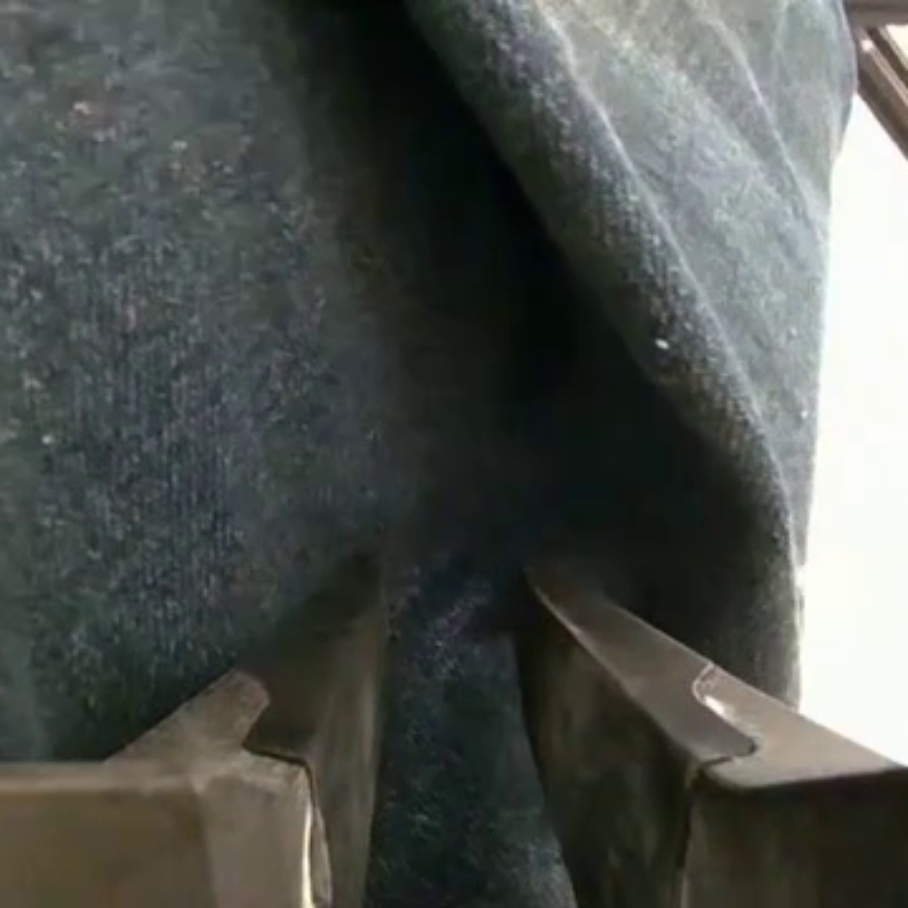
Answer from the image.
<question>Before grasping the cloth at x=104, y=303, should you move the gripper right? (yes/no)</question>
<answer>No</answer>
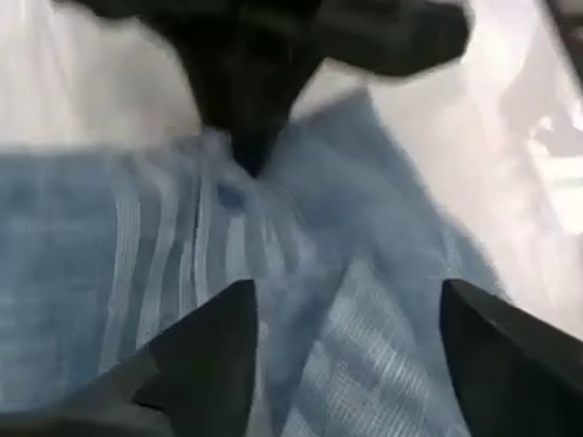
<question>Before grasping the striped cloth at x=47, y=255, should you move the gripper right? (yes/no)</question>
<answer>No</answer>
